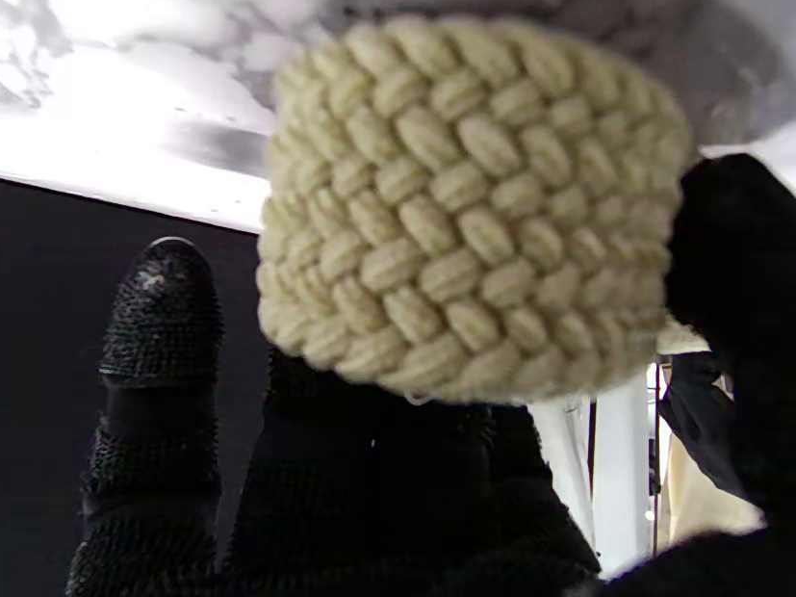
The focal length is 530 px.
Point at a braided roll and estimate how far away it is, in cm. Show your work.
Pixel: (481, 147)
Edges: (452, 400), (494, 22)
Apparent span = √((494 - 452)² + (400 - 22)²) = 380 px
Actual span ≈ 4.3 cm
Depth = focal length × actual span / apparent span = 530 × 4.3 / 380 = 6.0 cm
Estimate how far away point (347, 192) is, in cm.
6.1
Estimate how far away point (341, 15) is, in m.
0.064
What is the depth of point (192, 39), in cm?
7.1
